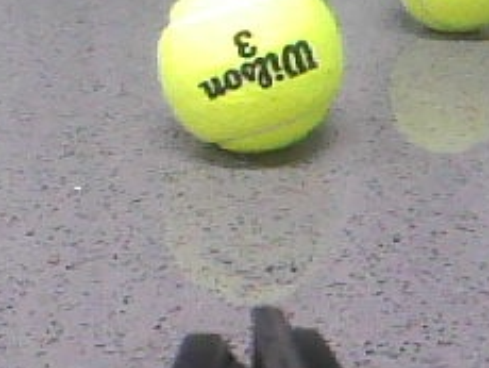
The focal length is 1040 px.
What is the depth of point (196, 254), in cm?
31.2
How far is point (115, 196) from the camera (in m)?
0.35
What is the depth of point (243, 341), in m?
0.27
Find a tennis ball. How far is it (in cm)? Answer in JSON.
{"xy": [251, 45], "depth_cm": 34.5}
